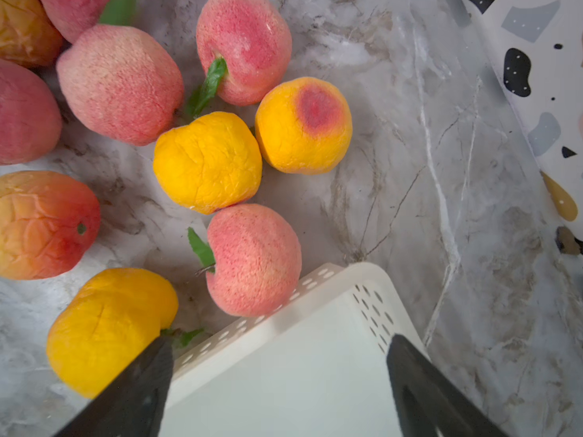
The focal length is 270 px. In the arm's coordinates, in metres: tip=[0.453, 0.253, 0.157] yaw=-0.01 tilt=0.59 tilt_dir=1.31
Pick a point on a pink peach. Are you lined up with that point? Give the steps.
Pink peach: pixel (254, 258)
Going straight down, the gripper lands at: (262, 299)
Gap right in the image: about -0.006 m
Gap up in the image: about 0.024 m
Image right, in the arm's axes = (cos(yaw), sin(yaw)) = (cos(-0.01), sin(-0.01)) = (1.000, -0.010)
Image up, in the arm's axes = (-sin(yaw), cos(yaw)) = (0.010, 1.000)
Move = gap right * image right + gap up * image up = -0.006 * (1.000, -0.010) + 0.024 * (0.010, 1.000) = (-0.006, 0.024) m
Target = tip + move = (0.453, 0.253) + (-0.006, 0.024) = (0.447, 0.277) m
Distance to move = sqrt((-0.006)^2 + 0.024^2) = 0.025 m
Lined up (within 0.02 m)? 0.025 >= 0.02, so no
